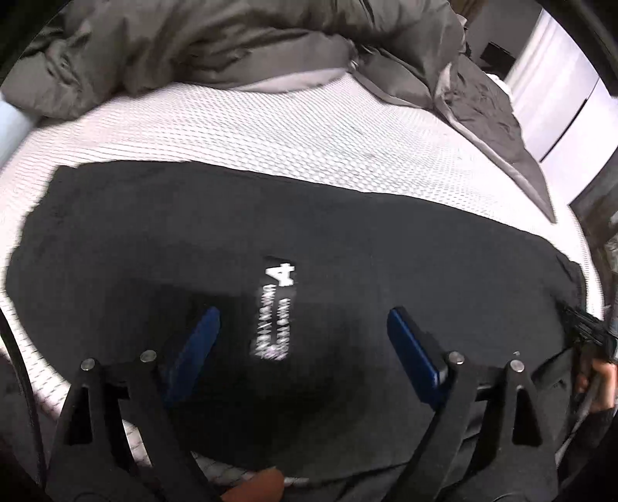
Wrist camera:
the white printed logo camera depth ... 0.160 m
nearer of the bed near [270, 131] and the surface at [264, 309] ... the surface at [264, 309]
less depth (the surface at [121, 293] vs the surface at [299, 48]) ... the surface at [121, 293]
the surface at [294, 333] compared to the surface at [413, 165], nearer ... the surface at [294, 333]
